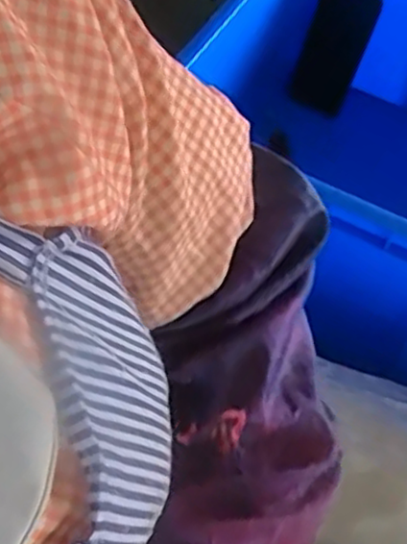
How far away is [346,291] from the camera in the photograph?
64.3 centimetres

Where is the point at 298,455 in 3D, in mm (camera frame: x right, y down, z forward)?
(46, 88, 345)

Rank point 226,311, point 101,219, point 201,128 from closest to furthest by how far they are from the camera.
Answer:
point 101,219 → point 201,128 → point 226,311

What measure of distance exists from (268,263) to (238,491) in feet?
0.360

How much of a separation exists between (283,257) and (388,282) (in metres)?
0.282

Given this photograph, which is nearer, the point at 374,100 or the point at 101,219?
the point at 101,219

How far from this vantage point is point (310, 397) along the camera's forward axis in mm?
358

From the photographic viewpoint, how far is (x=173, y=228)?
0.306 metres

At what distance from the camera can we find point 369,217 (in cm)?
58.6

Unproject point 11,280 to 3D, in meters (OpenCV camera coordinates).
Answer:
(-0.060, 0.002, 0.218)

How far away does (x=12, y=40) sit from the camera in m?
0.205

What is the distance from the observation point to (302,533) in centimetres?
33.0

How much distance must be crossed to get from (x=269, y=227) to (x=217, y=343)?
0.064 meters

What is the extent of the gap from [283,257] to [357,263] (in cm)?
27.6

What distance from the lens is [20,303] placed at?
22.0 cm

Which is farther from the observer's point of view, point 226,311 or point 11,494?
point 226,311

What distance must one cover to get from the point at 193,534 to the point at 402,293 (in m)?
0.357

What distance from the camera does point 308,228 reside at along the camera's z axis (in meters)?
0.379

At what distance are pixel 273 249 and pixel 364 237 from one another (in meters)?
0.267

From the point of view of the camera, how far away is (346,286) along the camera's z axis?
639 mm

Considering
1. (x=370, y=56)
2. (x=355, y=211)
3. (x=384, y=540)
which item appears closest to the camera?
(x=384, y=540)

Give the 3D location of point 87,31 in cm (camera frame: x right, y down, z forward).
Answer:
(-3.9, -8.1, 23.2)
